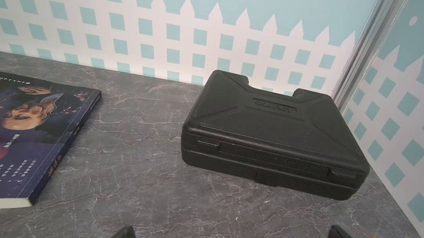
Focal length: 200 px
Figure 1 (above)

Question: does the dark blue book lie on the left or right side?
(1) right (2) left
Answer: 2

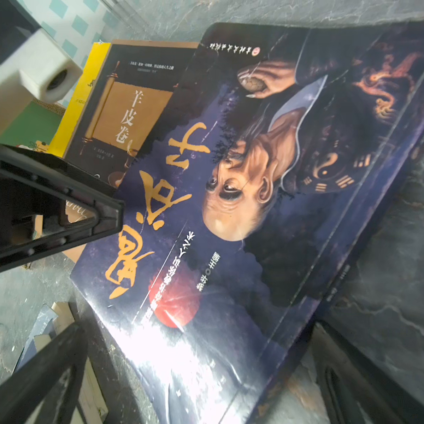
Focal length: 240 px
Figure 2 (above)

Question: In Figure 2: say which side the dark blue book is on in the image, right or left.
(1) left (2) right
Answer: 2

